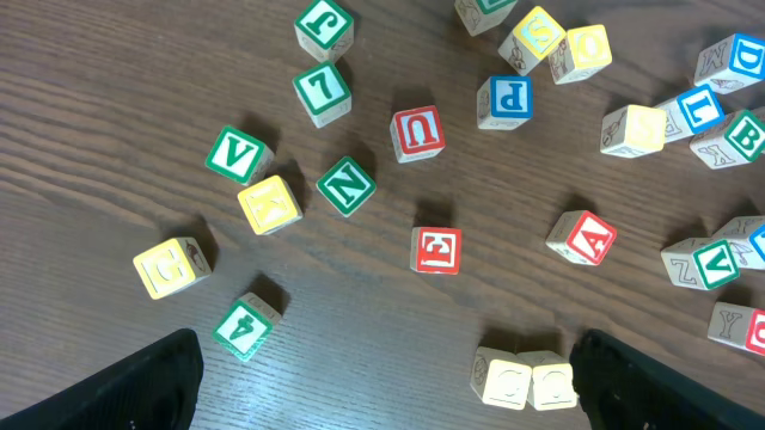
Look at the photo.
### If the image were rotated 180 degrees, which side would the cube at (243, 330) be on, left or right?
right

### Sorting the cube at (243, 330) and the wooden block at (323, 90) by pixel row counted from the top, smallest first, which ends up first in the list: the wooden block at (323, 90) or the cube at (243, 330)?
the wooden block

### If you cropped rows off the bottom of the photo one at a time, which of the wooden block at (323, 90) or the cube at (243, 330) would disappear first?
the cube

